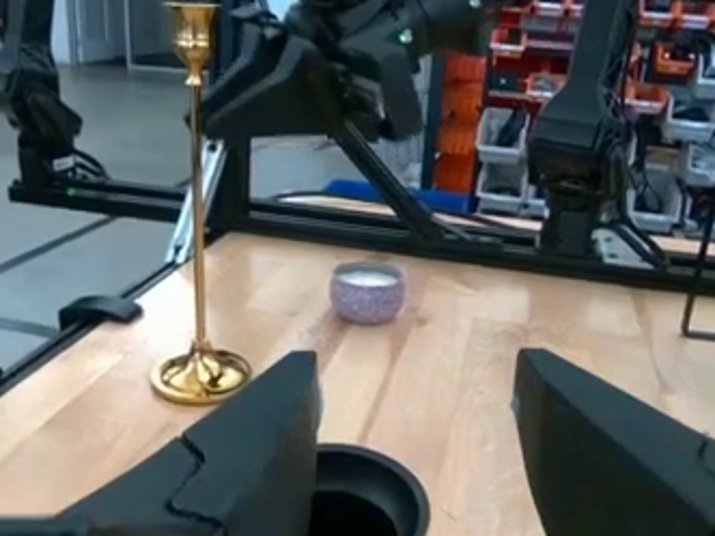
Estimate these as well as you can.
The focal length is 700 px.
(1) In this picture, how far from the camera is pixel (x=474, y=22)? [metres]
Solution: 0.459
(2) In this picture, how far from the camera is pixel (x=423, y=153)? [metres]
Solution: 2.782
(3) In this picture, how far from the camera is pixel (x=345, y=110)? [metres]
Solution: 0.405
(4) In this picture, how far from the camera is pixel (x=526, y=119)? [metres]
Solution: 2.237
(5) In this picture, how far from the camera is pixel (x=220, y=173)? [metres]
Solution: 0.730
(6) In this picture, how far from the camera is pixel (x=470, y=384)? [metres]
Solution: 0.489
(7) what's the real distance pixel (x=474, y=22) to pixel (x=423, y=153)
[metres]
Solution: 2.348
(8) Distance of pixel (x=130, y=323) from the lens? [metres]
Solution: 0.544
